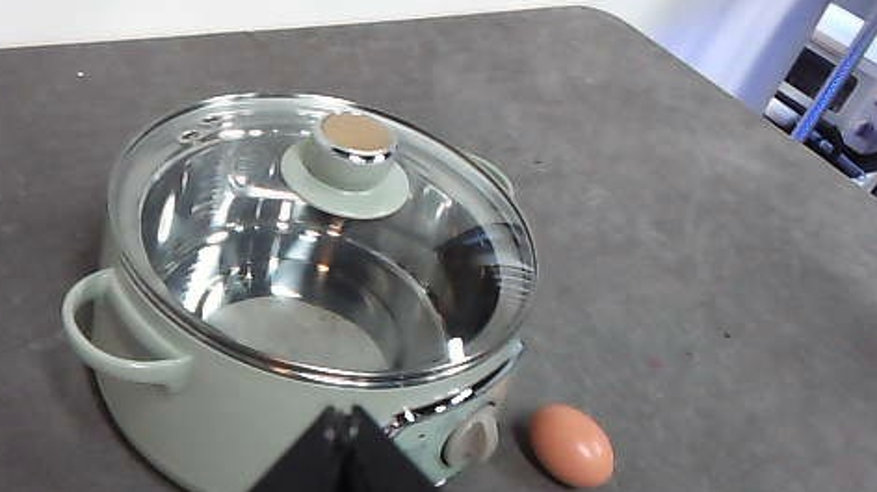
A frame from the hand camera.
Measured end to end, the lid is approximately 23.3 centimetres.
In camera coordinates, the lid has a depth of 56.3 centimetres.
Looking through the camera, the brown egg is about 52.0 centimetres away.
